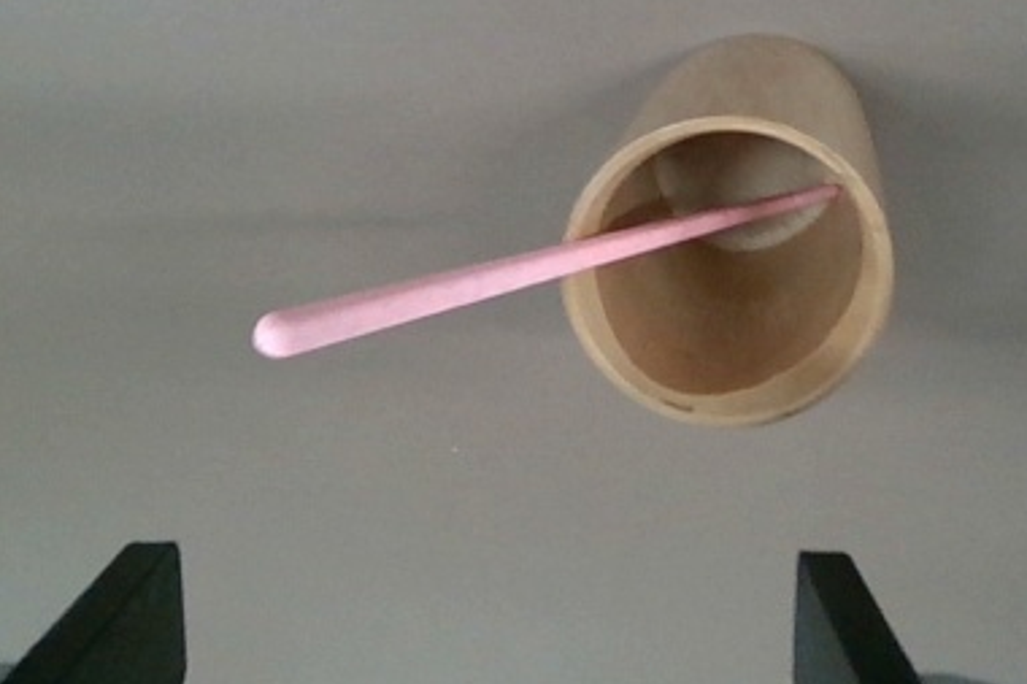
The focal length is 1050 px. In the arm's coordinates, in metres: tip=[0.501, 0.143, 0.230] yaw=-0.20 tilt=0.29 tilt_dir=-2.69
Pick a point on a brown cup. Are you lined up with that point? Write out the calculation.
Brown cup: at (736, 328)
Spot straight below the gripper: (668, 193)
Gap right in the image ≈ 0.028 m
Gap up in the image ≈ -0.024 m
Image right, in the arm's axes = (cos(yaw), sin(yaw)) = (cos(-0.20), sin(-0.20)) = (0.980, -0.199)
Image up, in the arm's axes = (-sin(yaw), cos(yaw)) = (0.199, 0.980)
Move = gap right × image right + gap up × image up = 0.028 × (0.980, -0.199) + (-0.024) × (0.199, 0.980) = (0.023, -0.029) m
Goal = tip + move = (0.501, 0.143) + (0.023, -0.029) = (0.524, 0.114) m
Distance to move = √(0.023² + (-0.029)²) = 0.037 m
Lined up (within 0.02 m)? 0.037 ≥ 0.02, so no
